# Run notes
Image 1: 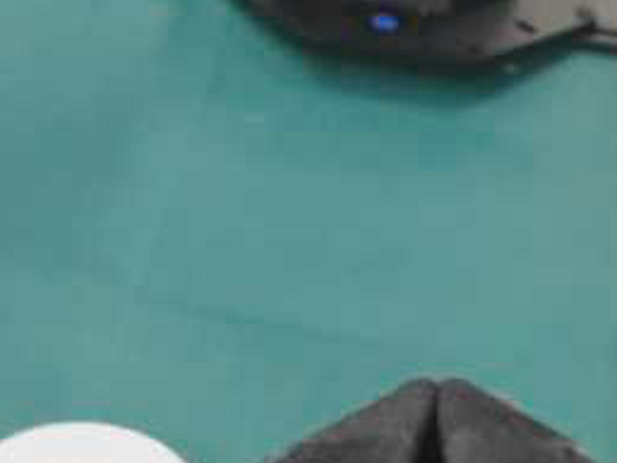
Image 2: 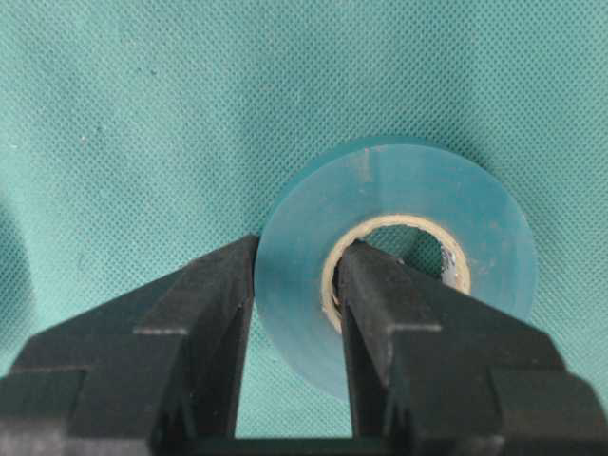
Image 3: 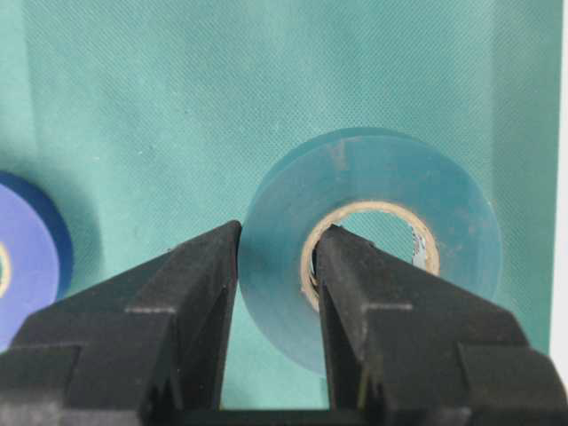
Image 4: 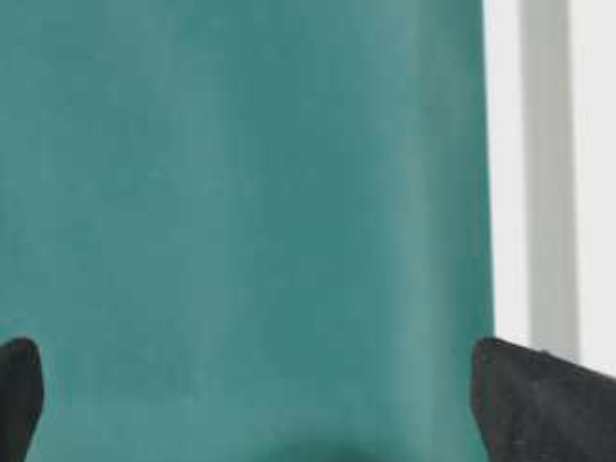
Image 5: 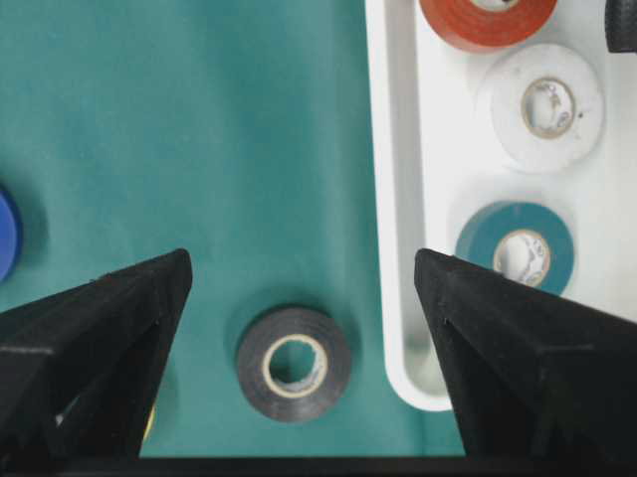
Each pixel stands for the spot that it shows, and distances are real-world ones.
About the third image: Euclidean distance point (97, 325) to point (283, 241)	7.1 cm
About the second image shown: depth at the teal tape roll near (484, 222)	14.2 cm
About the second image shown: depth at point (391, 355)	9.2 cm
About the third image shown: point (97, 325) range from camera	8.5 cm
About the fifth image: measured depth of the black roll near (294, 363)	38.3 cm
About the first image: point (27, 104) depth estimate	67.3 cm
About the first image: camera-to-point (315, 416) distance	53.6 cm
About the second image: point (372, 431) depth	11.4 cm
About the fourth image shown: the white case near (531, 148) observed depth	38.4 cm
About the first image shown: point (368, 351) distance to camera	56.9 cm
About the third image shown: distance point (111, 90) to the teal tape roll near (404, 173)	13.0 cm
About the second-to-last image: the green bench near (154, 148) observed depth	38.7 cm
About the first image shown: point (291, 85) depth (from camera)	71.6 cm
